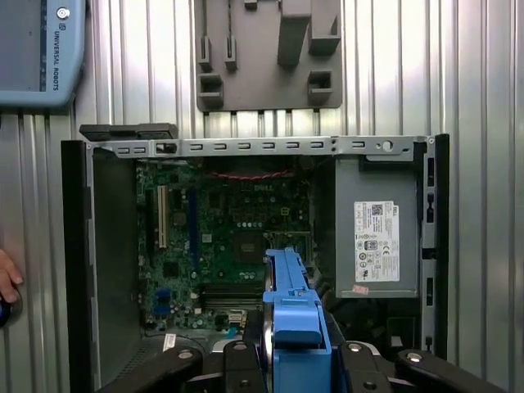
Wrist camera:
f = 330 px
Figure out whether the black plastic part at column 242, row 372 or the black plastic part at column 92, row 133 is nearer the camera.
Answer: the black plastic part at column 242, row 372
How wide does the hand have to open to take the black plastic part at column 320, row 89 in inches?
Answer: about 1.3 inches
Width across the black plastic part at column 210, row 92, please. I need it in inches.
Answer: about 1.3 inches
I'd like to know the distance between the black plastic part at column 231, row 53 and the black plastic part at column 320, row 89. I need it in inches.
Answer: about 5.2 inches
